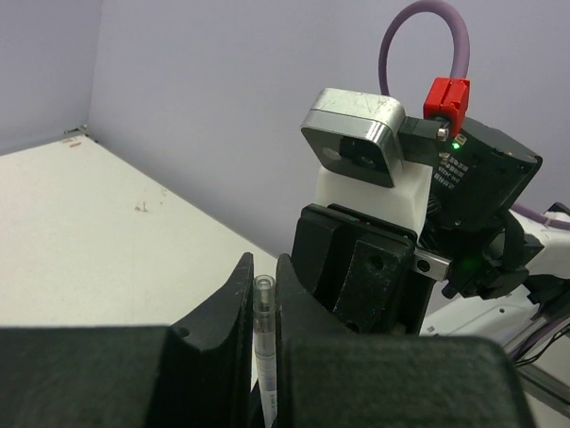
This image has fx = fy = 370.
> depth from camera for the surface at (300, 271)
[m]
About 0.184 m
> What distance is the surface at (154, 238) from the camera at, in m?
About 0.678 m
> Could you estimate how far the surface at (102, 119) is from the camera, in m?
About 0.869 m
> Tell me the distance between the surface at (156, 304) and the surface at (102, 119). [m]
About 0.527 m
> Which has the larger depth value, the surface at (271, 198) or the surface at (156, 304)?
The surface at (271, 198)
